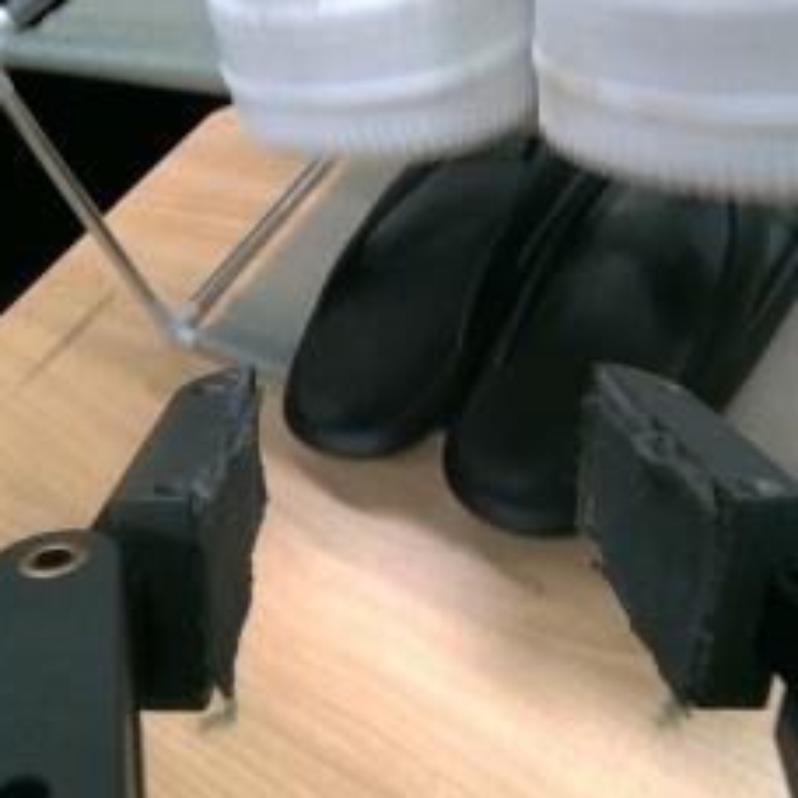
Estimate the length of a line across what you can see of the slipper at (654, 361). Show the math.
Actual size: about 9.9 cm
Opposite edges: (528, 288), (727, 404)
Apparent size = sqrt((727 - 528)^2 + (404 - 288)^2) = 230 px
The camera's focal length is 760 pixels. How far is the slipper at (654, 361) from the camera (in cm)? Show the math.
Distance = focal length * actual size / apparent size = 760 * 9.9 / 230 = 32.7 cm
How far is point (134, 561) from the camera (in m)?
0.071
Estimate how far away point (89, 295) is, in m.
0.523
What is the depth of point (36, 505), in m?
0.421
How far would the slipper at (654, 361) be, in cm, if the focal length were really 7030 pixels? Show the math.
Distance = focal length * actual size / apparent size = 7030 * 9.9 / 230 = 302.6 cm
